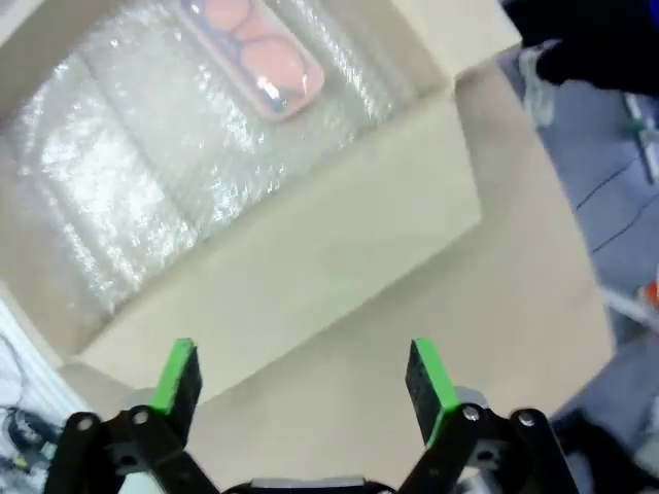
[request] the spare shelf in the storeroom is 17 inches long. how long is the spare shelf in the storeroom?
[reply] it's 17 inches long.
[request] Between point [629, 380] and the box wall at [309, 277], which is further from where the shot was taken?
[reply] point [629, 380]
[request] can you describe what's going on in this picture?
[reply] a gripper with two jaws is held near an open cardboard box lined with shiny clear plastic wrap. a rounded case with a pair of glasses showing sits inside the box. there are some cables off to the left, and a greyish floor shows on the right.
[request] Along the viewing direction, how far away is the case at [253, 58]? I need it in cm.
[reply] about 26.5 cm
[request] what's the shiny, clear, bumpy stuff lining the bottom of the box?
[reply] it looks like bubble wrap.
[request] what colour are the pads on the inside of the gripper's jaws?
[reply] they're bright green.
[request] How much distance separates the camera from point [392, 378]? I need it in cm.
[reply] about 37.4 cm
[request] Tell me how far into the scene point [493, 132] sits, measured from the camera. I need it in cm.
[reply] about 32.4 cm
